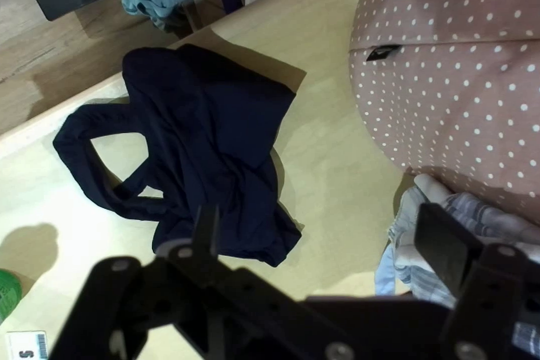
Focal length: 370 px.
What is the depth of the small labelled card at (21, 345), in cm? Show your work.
Physical span: about 5.7 cm
Endpoints: (6, 345), (47, 345)
Apparent span = 47 - 6 = 41 px
Distance = focal length * physical span / apparent span = 370 * 5.7 / 41 = 51.4 cm
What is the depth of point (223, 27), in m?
0.449
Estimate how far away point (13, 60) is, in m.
0.842
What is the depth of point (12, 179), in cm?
47.0
